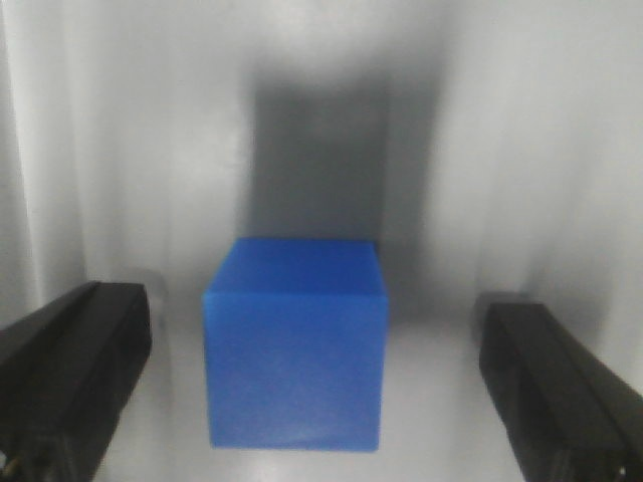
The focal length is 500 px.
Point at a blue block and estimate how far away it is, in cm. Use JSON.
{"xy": [296, 343], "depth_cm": 9.4}
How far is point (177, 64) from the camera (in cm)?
11.6
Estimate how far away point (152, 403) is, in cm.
14.0
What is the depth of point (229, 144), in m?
0.121
